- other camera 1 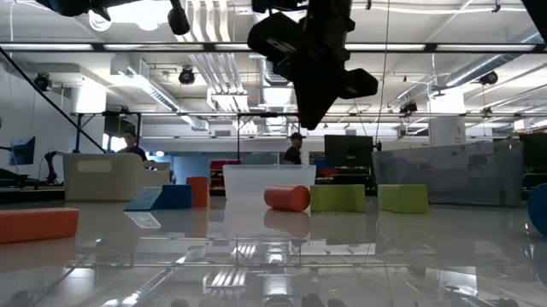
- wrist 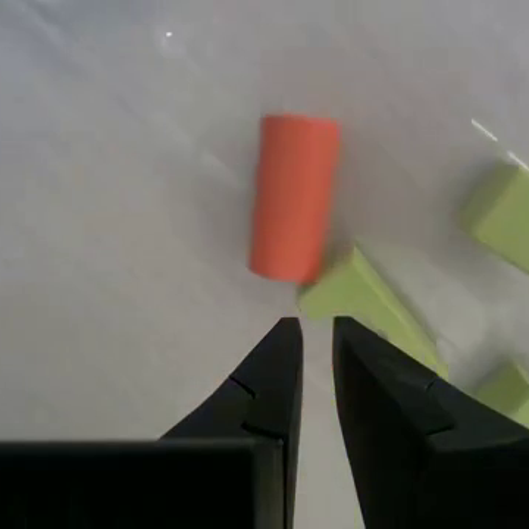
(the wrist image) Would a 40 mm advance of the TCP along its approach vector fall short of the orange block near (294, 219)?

Yes.

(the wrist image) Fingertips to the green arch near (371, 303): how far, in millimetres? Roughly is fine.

74

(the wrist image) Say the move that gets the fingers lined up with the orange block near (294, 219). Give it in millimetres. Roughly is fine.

5 to the left and 7 up

